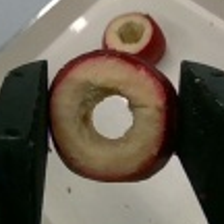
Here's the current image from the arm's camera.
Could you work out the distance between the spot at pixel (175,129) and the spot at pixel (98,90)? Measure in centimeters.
1.7 centimeters
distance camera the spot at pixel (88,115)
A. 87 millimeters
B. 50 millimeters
A
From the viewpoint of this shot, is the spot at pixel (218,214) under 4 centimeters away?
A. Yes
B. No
B
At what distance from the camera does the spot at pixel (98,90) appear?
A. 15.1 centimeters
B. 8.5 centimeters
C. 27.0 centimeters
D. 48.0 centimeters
B
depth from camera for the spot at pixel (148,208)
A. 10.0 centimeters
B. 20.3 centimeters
B
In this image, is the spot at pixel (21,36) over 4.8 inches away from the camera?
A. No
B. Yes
B
